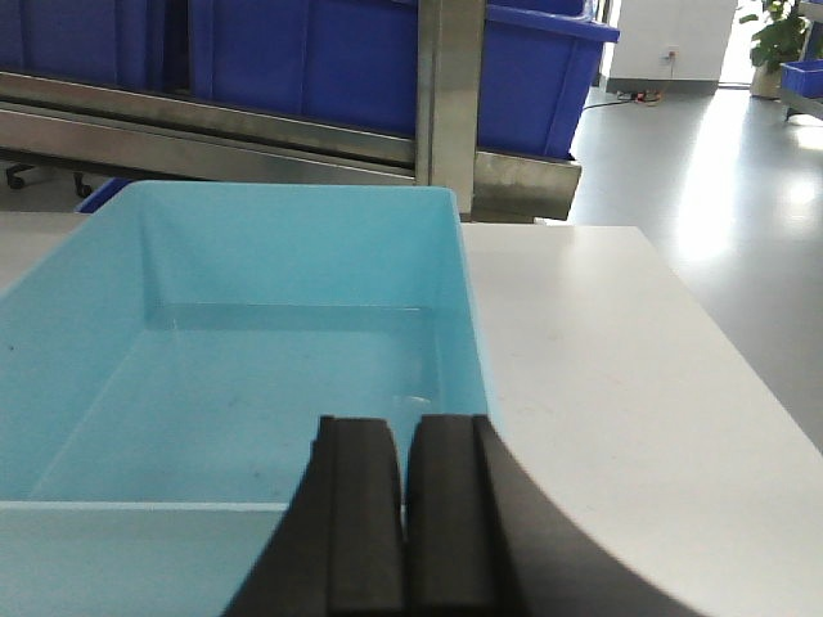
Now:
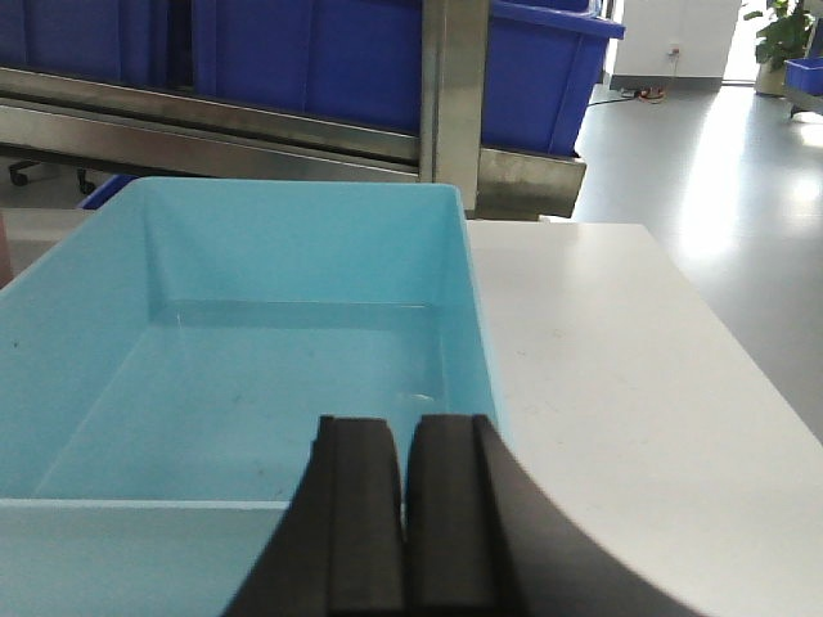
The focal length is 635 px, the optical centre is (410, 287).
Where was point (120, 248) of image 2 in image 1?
[116, 251]
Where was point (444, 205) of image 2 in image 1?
[439, 208]
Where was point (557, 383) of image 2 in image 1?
[552, 385]
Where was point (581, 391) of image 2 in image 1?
[576, 393]
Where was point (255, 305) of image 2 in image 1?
[251, 308]
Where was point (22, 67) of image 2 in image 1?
[19, 71]
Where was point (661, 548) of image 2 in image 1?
[655, 549]
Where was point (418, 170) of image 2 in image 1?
[414, 173]
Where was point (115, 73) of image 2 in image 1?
[111, 77]
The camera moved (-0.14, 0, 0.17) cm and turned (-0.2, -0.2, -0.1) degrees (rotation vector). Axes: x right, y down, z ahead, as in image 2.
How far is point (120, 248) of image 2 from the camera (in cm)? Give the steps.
Same point in image 1: (116, 251)
Lens distortion: small
Corrected for the turn = (116, 251) rotated by (0.2, 0.2, 0.1) degrees = (119, 248)
Parallax in x = 119 - 120 = -1 px, too small to triangulate
Depth: about 42.7 cm
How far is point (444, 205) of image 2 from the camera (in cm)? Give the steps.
Same point in image 1: (439, 208)
Lens distortion: small
Corrected for the turn = (439, 208) rotated by (0.2, 0.2, 0.1) degrees = (441, 206)
Parallax in x = 441 - 444 = -3 px, too small to triangulate
Depth: about 46.2 cm
